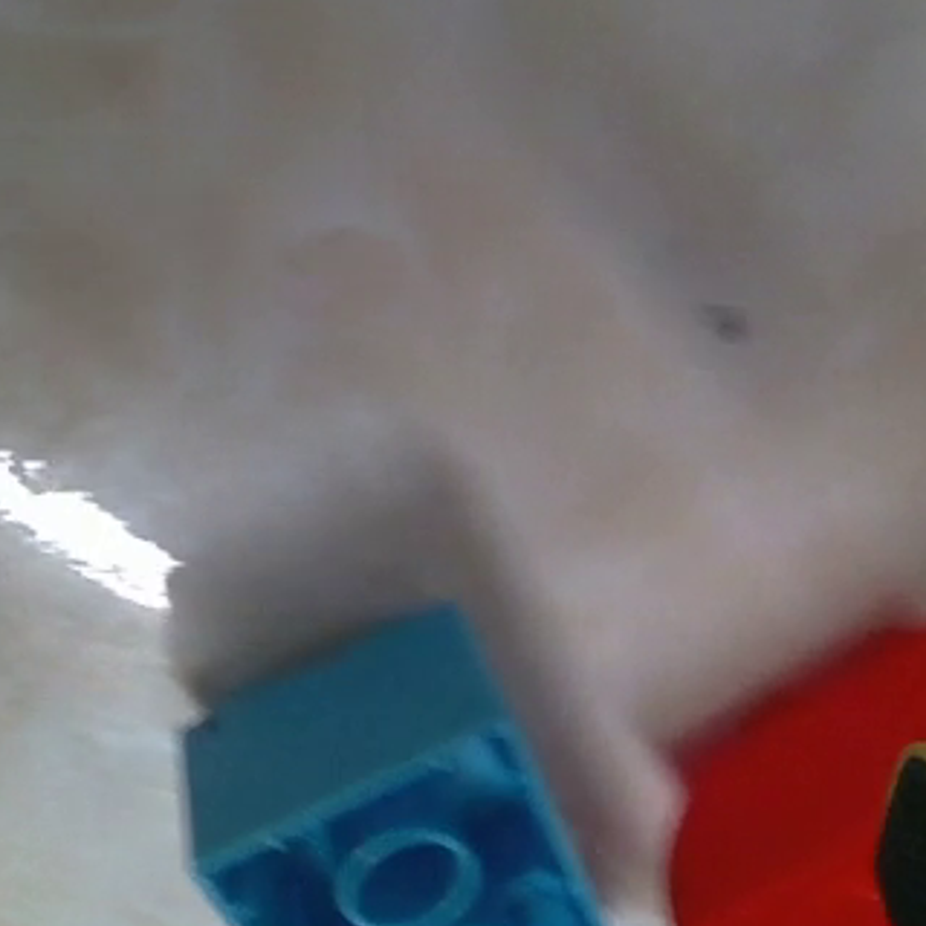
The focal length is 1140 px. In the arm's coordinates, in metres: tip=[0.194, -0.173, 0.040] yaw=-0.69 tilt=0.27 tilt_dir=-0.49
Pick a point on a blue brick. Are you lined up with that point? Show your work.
Blue brick: pixel (406, 904)
Spot straight below the gripper: (370, 709)
Error right in the picture ≈ 0.003 m
Error up in the picture ≈ -0.024 m
Picture right, in the arm's axes = (cos(yaw), sin(yaw)) = (cos(-0.69), sin(-0.69)) = (0.771, -0.637)
Picture up, in the arm's axes = (-sin(yaw), cos(yaw)) = (0.637, 0.771)
Move = error right · picture right + error up · picture up = 0.003 · (0.771, -0.637) + (-0.024) · (0.637, 0.771) = (-0.013, -0.020) m
Goal = tip + move = (0.194, -0.173) + (-0.013, -0.020) = (0.181, -0.193) m
Length of the move = √((-0.013)² + (-0.020)²) = 0.024 m
Lined up (within 0.02 m)? 0.024 ≥ 0.02, so no
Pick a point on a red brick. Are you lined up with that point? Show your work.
Red brick: pixel (846, 788)
Spot straight below the gripper: (370, 709)
Error right in the picture ≈ 0.053 m
Error up in the picture ≈ -0.022 m
Picture right, in the arm's axes = (cos(yaw), sin(yaw)) = (cos(-0.69), sin(-0.69)) = (0.771, -0.637)
Picture up, in the arm's axes = (-sin(yaw), cos(yaw)) = (0.637, 0.771)
Move = error right · picture right + error up · picture up = 0.053 · (0.771, -0.637) + (-0.022) · (0.637, 0.771) = (0.027, -0.051) m
Goal = tip + move = (0.194, -0.173) + (0.027, -0.051) = (0.221, -0.224) m
Length of the move = √(0.027² + (-0.051)²) = 0.058 m
Lined up (within 0.02 m)? 0.058 ≥ 0.02, so no
